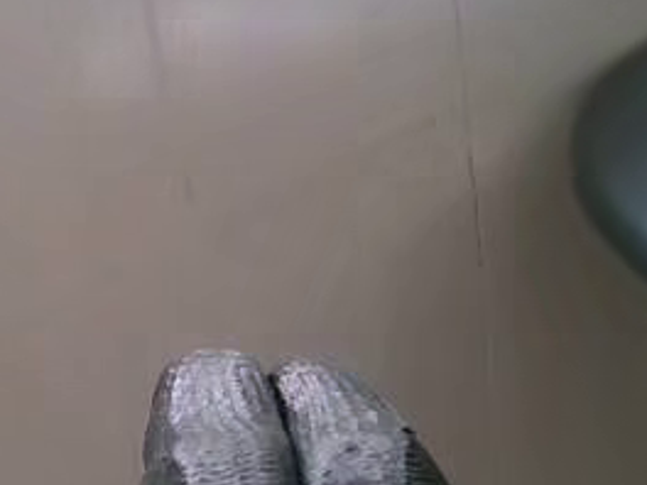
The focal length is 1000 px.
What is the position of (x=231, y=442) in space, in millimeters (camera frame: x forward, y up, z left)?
(72, -15, 7)

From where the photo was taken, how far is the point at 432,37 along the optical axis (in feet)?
1.753

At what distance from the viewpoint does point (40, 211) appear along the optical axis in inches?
14.99

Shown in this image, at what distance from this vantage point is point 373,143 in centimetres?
51.6

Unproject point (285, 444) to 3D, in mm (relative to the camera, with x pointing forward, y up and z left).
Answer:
(75, -15, 3)

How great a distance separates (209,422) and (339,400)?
1.2cm

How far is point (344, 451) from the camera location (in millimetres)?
73

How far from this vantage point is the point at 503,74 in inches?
23.02

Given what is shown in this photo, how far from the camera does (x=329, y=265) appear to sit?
20.00 inches

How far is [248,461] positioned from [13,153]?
322 millimetres

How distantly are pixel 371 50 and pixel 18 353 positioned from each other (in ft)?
0.758

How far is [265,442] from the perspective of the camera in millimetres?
73

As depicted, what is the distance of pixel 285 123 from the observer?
468 millimetres

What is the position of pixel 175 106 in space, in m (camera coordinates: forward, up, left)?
(0.419, 0.057, 0.063)

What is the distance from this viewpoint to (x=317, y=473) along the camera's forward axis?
0.235ft
